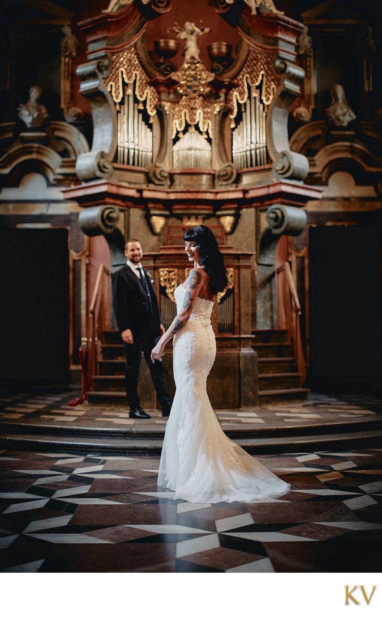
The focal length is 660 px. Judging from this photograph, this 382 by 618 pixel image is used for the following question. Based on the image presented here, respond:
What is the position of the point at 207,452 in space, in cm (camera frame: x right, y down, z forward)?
(9, 80, 365)

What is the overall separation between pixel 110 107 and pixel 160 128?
0.79 m

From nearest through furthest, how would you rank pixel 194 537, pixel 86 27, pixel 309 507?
pixel 194 537 → pixel 309 507 → pixel 86 27

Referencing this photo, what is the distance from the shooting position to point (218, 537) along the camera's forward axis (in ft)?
9.27

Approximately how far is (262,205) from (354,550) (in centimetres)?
583

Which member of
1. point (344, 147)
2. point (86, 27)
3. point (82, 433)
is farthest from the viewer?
point (344, 147)

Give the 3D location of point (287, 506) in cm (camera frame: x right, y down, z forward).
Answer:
(49, 101, 336)

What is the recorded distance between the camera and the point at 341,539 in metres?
2.81

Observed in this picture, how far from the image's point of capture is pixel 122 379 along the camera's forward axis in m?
6.73

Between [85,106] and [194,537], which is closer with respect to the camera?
[194,537]

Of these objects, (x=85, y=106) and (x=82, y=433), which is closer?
(x=82, y=433)

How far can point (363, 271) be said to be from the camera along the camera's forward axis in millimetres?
9320

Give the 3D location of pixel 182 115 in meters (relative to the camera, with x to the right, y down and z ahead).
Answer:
(-0.11, -2.49, 8.41)

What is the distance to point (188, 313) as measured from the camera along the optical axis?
12.5 feet

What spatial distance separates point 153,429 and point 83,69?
479cm

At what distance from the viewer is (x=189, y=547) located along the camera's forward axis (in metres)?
2.71

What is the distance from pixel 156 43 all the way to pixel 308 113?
2.36 meters

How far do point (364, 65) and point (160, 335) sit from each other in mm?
5830

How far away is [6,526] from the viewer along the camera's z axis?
3.04 metres

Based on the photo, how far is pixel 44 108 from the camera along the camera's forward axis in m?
9.25

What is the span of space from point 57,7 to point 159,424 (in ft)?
22.2

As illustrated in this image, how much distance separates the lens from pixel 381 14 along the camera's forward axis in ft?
30.1

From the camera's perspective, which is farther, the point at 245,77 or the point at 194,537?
the point at 245,77
